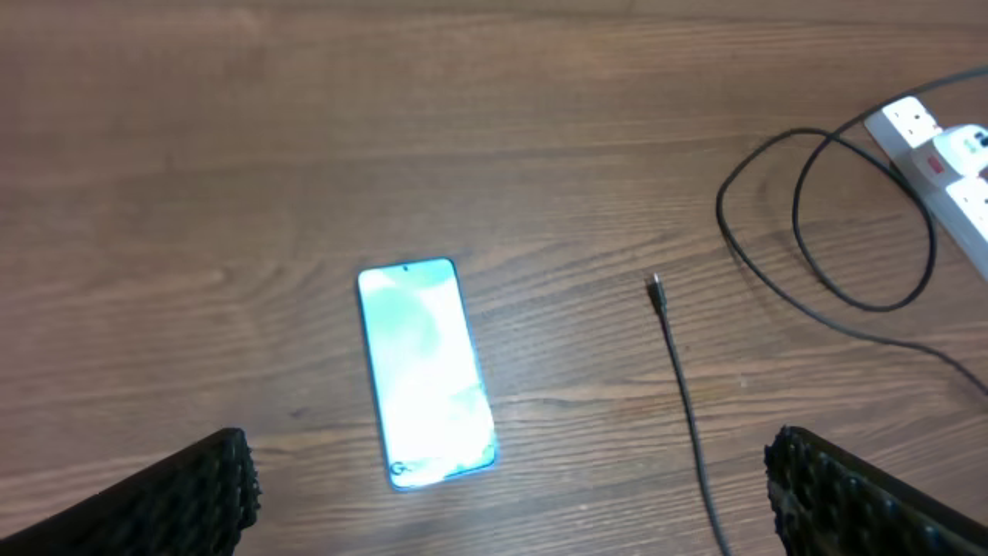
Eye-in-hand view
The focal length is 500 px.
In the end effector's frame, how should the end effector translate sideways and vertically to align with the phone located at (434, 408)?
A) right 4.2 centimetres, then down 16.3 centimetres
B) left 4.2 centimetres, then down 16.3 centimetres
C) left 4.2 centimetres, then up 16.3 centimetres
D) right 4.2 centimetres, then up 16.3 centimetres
B
